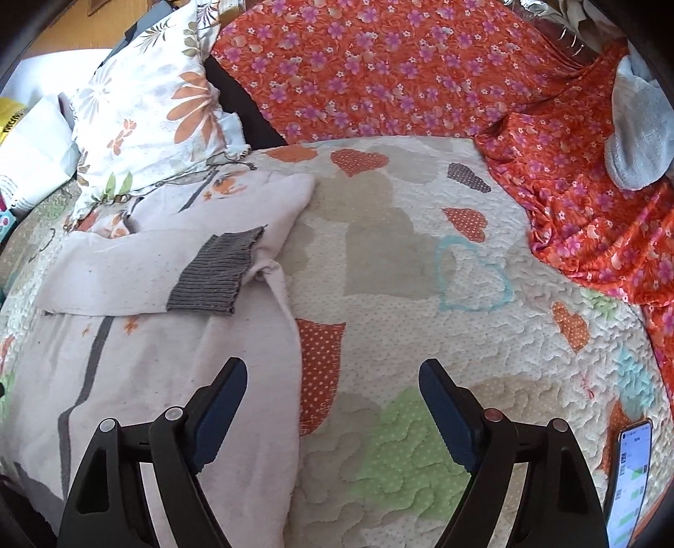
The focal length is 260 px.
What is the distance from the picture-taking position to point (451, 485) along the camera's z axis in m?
0.114

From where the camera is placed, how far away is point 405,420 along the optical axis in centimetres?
14.8

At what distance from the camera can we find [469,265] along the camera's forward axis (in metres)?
0.230

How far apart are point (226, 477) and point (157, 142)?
1.584ft

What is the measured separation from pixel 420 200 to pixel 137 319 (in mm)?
331

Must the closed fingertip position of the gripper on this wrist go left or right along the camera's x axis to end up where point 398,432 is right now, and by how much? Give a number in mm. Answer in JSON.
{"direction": "right", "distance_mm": 40}

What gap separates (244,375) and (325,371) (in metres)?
0.079

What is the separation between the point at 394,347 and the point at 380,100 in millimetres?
447

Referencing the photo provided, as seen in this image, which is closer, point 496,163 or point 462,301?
point 462,301

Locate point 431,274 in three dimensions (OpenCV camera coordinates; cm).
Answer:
(9.1, -1.5, 22.6)

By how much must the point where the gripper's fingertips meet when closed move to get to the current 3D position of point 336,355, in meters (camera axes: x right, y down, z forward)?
(0.001, 0.010, 0.052)

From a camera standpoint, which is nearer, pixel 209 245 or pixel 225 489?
pixel 225 489

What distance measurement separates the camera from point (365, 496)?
0.115 meters

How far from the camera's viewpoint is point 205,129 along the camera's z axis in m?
0.341

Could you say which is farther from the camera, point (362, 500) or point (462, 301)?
point (462, 301)

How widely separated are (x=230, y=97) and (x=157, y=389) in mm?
489

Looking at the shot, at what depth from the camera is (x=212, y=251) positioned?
0.207 meters

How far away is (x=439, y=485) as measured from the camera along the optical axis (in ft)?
0.380

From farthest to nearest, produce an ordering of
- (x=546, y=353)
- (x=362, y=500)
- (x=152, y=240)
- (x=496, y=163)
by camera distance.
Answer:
(x=496, y=163) > (x=152, y=240) > (x=546, y=353) > (x=362, y=500)

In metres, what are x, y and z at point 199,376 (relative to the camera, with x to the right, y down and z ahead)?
(-0.091, 0.058, 0.153)

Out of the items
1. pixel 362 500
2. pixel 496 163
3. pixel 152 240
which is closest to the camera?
pixel 362 500

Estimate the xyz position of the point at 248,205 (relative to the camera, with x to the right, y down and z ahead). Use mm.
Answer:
(-94, -95, 268)

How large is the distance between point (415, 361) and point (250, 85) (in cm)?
51.5

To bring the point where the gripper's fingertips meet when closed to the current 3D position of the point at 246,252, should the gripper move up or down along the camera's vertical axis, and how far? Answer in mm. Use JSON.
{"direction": "up", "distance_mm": 66}

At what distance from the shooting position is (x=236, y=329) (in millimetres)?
180

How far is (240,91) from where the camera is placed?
1.177ft

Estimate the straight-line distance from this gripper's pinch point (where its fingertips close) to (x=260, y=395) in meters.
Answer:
0.062
